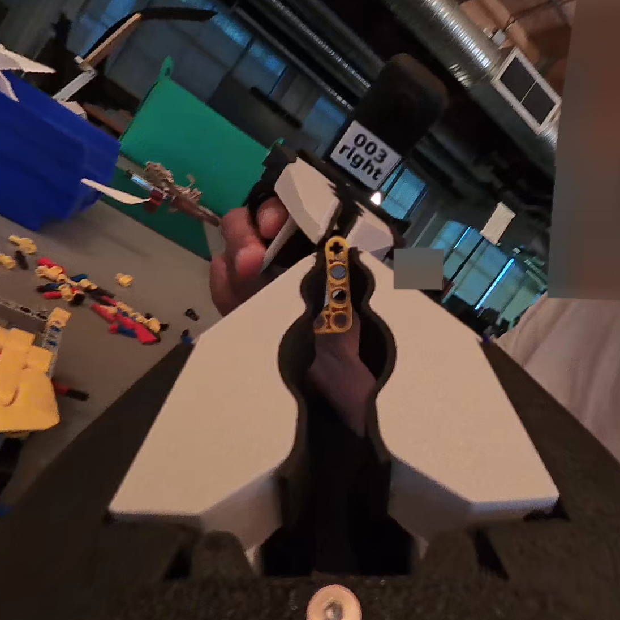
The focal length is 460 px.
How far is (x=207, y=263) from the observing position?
2.600 ft

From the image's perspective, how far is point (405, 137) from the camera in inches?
11.06

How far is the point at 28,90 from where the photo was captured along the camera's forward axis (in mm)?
580

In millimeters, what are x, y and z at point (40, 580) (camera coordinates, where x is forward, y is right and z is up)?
(60, -33, -33)

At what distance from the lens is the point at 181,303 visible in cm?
54.1

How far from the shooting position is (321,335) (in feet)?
1.20

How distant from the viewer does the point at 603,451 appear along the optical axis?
0.07 metres

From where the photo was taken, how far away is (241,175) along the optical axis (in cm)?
144.2

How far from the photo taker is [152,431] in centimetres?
7.8

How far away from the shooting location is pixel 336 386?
0.40 metres
